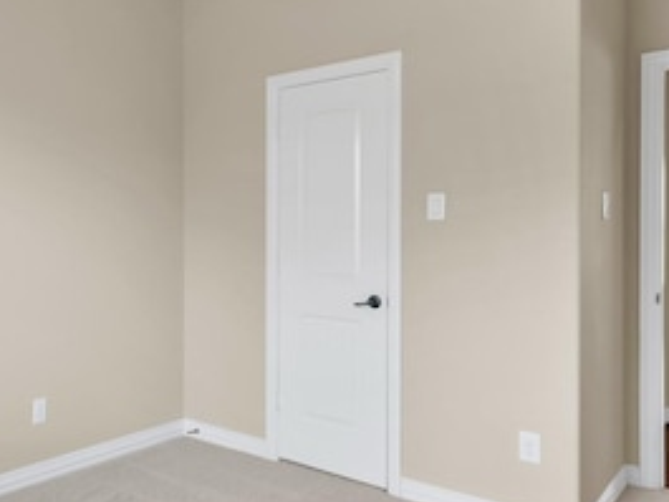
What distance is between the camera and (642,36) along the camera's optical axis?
146 inches

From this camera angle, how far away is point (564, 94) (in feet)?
10.1

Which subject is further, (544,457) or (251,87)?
(251,87)

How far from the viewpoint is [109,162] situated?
3.57m

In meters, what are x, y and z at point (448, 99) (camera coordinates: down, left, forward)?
(-0.68, -0.46, 3.31)

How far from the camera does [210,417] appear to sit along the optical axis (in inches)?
159

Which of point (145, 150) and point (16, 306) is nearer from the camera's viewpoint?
point (16, 306)

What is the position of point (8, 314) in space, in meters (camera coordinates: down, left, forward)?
(0.30, 1.54, 3.02)

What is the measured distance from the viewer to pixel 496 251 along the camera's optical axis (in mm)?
3220

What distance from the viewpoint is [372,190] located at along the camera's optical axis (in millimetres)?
3540

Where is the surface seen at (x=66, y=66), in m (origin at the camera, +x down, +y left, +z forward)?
(-0.95, 1.37, 3.31)

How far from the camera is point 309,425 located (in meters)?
3.72

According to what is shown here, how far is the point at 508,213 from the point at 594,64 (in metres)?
0.71

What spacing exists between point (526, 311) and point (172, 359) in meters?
1.96

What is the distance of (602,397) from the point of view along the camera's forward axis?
11.3 feet

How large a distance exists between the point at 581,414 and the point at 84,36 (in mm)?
2875

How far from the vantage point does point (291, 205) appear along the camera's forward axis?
12.4ft

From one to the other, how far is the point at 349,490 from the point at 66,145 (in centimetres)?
220

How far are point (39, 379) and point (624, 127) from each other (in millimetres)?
3067

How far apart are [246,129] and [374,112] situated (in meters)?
0.77
